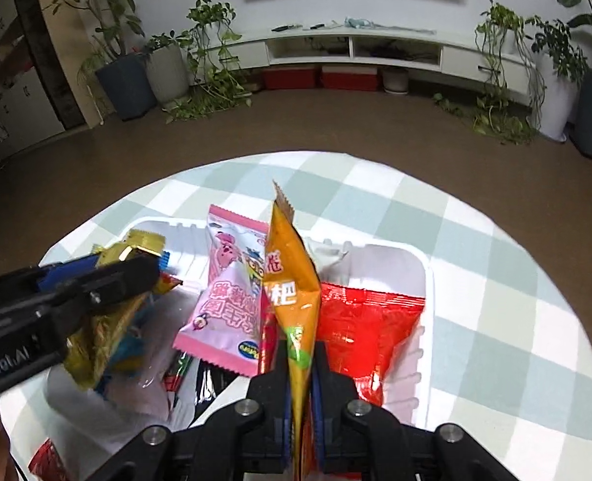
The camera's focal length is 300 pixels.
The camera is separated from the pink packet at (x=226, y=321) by 14.8 centimeters.
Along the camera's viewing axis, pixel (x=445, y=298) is 20.5 centimeters out.
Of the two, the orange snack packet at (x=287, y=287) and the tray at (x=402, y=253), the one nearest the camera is the orange snack packet.
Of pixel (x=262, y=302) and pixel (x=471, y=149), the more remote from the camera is pixel (x=471, y=149).
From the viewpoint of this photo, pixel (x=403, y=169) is 110.3 centimeters away.
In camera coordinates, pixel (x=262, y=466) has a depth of 5.9 centimeters.
